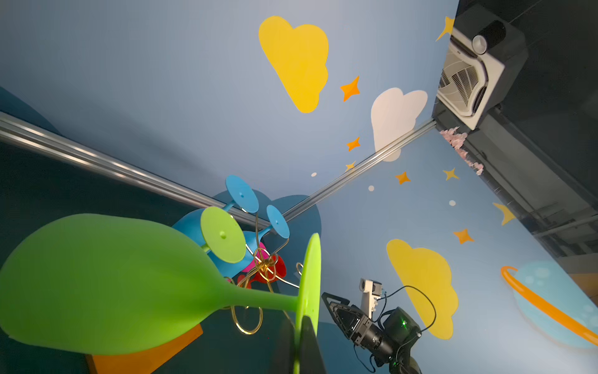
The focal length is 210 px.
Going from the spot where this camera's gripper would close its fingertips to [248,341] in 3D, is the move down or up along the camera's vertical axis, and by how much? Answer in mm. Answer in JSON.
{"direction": "down", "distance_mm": 344}

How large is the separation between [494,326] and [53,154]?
1229mm

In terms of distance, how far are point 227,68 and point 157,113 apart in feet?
0.585

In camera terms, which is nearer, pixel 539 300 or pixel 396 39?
pixel 396 39

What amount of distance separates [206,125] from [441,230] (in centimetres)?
87.5

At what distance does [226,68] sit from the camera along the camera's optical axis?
432mm

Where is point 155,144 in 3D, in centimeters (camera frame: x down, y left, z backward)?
(-14.5, 33.6, -50.9)

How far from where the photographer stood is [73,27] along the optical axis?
1.019 ft

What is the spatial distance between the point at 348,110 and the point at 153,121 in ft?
1.757

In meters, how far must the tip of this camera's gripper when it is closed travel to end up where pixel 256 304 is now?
0.022

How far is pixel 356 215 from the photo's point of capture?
0.955m

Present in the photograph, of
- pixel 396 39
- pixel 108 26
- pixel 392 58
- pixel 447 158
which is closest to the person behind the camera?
pixel 108 26

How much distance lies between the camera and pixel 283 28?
1.357 ft

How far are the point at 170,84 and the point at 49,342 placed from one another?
0.449 meters

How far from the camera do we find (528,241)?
69.4 centimetres

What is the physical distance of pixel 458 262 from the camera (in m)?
0.759

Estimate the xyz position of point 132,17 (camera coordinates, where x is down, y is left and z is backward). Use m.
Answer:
(-0.275, 0.249, -0.325)

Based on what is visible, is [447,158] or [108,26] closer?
[108,26]

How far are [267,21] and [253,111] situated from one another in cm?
18.3

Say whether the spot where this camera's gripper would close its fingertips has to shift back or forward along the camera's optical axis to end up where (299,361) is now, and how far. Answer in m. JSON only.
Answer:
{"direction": "back", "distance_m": 0.020}

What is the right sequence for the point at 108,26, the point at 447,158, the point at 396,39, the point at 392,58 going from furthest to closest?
the point at 447,158, the point at 392,58, the point at 396,39, the point at 108,26

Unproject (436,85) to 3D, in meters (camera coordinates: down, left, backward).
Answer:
(-0.399, -0.497, -0.734)

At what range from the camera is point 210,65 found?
0.418 m

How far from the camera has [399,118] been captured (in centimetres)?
80.8

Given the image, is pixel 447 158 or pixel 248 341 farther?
pixel 447 158

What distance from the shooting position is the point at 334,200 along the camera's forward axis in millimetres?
1016

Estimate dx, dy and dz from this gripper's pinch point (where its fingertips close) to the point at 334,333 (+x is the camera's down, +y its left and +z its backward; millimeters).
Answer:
(444, -169, -795)
